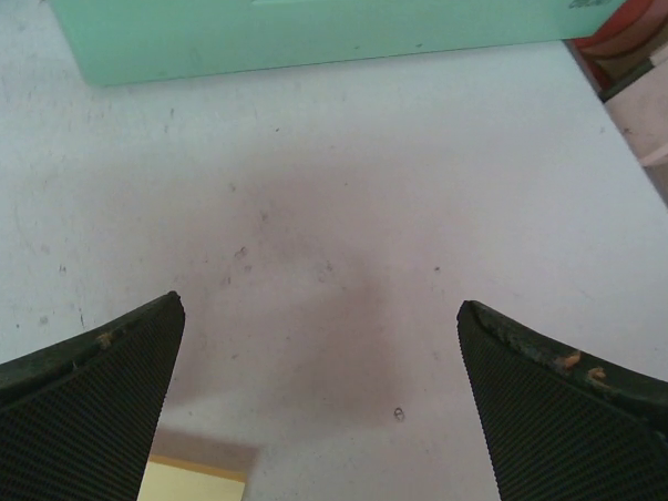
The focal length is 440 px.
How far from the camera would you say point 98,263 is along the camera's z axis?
7.34 inches

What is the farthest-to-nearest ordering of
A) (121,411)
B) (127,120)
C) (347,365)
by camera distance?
(127,120) > (347,365) > (121,411)

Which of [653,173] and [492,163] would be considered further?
[653,173]

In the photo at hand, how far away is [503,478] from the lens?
112mm

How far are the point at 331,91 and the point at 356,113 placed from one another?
1.9 centimetres

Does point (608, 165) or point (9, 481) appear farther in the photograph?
point (608, 165)

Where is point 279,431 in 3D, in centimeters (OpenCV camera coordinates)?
(-2.2, 7.4, 17.7)

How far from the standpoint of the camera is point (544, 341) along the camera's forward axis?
4.12 inches

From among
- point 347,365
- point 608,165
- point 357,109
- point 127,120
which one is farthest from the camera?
point 608,165

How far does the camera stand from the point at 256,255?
20.3 cm

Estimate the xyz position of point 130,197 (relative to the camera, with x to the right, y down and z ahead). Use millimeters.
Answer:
(-94, -24, 200)

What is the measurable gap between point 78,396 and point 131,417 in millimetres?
28

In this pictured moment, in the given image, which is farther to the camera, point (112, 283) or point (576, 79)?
point (576, 79)

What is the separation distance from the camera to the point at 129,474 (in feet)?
0.359

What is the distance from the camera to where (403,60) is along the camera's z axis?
0.266 m

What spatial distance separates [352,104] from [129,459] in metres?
0.203

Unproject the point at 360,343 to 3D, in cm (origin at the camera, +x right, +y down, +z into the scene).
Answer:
(1.2, 4.2, 19.8)

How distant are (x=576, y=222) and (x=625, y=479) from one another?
0.687 feet

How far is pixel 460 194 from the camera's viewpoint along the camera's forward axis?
24.0 cm

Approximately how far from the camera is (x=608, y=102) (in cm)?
29.3

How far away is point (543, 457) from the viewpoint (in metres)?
0.093

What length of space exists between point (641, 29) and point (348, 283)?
305 millimetres

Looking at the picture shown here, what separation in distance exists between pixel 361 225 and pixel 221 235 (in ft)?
0.225
